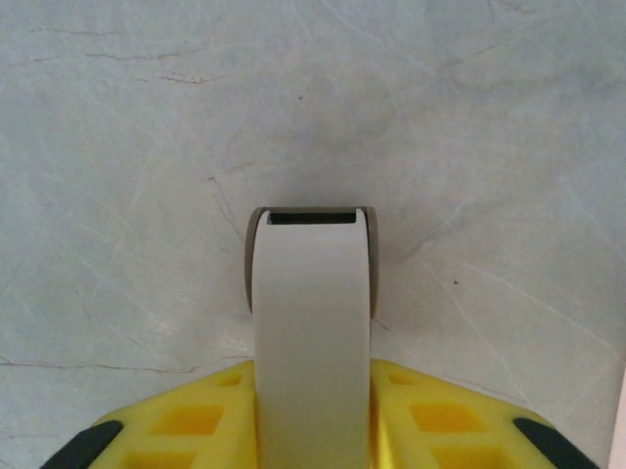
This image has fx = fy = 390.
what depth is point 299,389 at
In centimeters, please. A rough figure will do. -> That's 7 cm.
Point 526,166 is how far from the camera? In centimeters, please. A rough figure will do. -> 9 cm from the camera.
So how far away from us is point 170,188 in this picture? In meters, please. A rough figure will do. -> Point 170,188 sits about 0.10 m away.
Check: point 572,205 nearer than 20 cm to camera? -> Yes.
